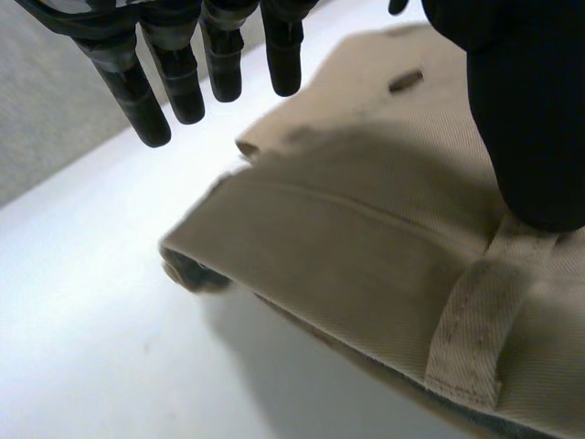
Question: distance from camera to point (132,147)? Report lengths in cm. Number only.
Answer: 51.1

Question: Work out how far point (31,121) is from point (107,107). Report lengths in cm. Number only.
Answer: 11.0

Question: Tell me the depth offset from point (88,180) to point (107,107). Report lengths in cm. Number only.
Answer: 11.7

